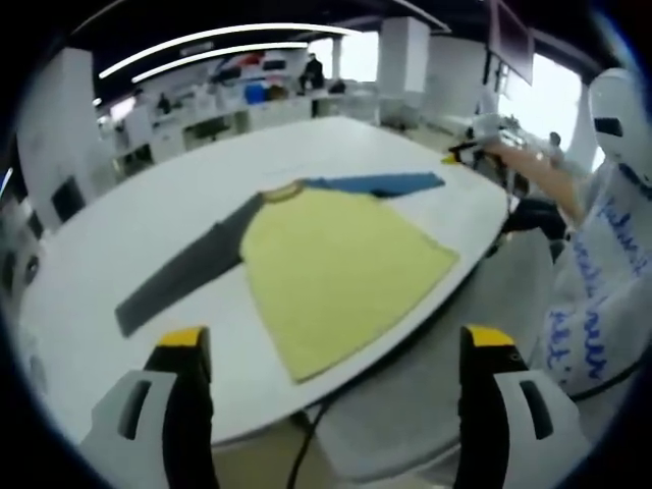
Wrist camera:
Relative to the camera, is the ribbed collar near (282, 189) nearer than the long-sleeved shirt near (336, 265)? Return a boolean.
false
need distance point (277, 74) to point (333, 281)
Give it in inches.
around 261.1 in
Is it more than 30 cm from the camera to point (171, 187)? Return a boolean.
true
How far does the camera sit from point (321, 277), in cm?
around 35.8 cm
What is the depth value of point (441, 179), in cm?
around 64.5 cm
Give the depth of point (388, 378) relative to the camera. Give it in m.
around 0.249 m
